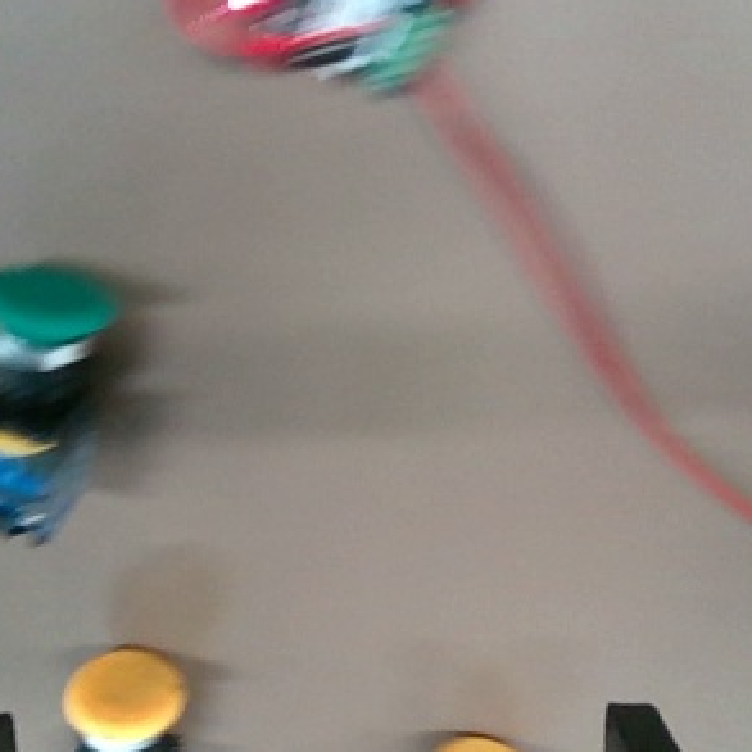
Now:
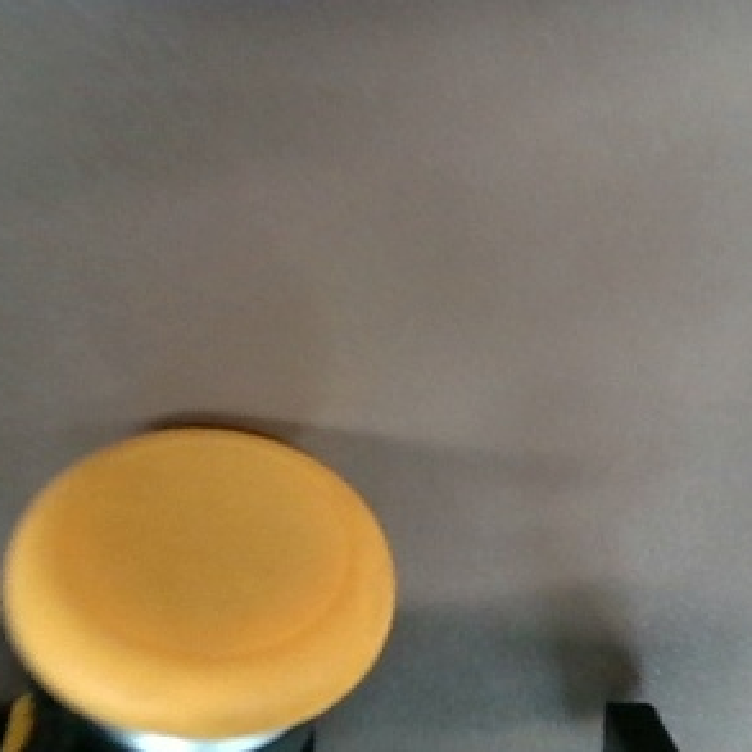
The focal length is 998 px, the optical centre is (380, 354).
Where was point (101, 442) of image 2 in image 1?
[446, 734]
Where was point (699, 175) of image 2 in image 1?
[640, 685]
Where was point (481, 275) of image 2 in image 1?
[573, 703]
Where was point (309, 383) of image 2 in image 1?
[516, 726]
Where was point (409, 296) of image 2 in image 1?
[551, 706]
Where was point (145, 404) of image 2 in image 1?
[463, 725]
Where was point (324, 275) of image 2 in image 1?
[527, 697]
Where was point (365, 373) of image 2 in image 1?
[534, 725]
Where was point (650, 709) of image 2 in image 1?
on the gripper
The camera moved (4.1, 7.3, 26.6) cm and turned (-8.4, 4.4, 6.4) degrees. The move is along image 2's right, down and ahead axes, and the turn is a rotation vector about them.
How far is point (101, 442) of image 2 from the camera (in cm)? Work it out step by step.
In image 1: (446, 734)
Lens distortion: small
Corrected for the turn = (446, 734) rotated by (8.4, -4.4, -6.4) degrees = (400, 569)
Disparity in x = 400 - 101 = 299 px
Pixels from centre = 400 - 380 = 20 px
Depth = (focal length × move right - pixels from centre × move ahead) / disparity = (998 × 4.1 - 20 × 26.6) / 299 = (4091.8 - 532) / 299 = 3559.8 / 299 = 11.9 cm
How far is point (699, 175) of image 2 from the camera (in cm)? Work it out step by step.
In image 1: (640, 685)
Lens distortion: small
Corrected for the turn = (640, 685) rotated by (8.4, -4.4, -6.4) degrees = (578, 500)
Disparity in y = 500 - 175 = 325 px
Pixels from centre = 500 - 354 = 146 px
Depth = (focal length × move down - pixels from centre × move ahead) / disparity = (998 × 7.3 - 146 × 26.6) / 325 = (7285.4 - 3883.6) / 325 = 3401.8 / 325 = 10.5 cm
